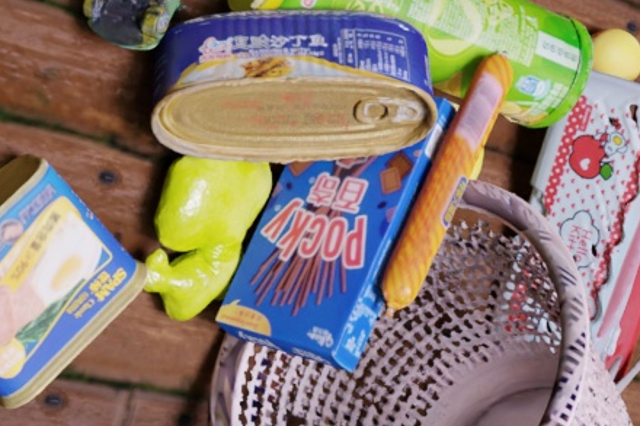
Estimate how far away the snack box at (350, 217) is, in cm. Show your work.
Endpoints: (440, 97), (324, 363)
Real span ~ 16.0 cm
Span in pixels = sqrt((440 - 324)**2 + (363 - 97)**2) = 290 px
Focal length ~ 1330 px
Distance from the camera = focal length * real span / span in pixels = 1330 * 16.0 / 290 = 73.4 cm
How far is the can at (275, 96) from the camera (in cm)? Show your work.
Endpoints: (154, 87), (432, 87)
Real span ~ 14.6 cm
Span in pixels = 432 - 154 = 278 px
Distance from the camera = focal length * real span / span in pixels = 1330 * 14.6 / 278 = 69.8 cm
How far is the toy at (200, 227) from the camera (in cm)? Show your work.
Endpoints: (224, 161), (176, 320)
Real span ~ 9.2 cm
Span in pixels = sqrt((224 - 176)**2 + (320 - 161)**2) = 166 px
Distance from the camera = focal length * real span / span in pixels = 1330 * 9.2 / 166 = 73.7 cm
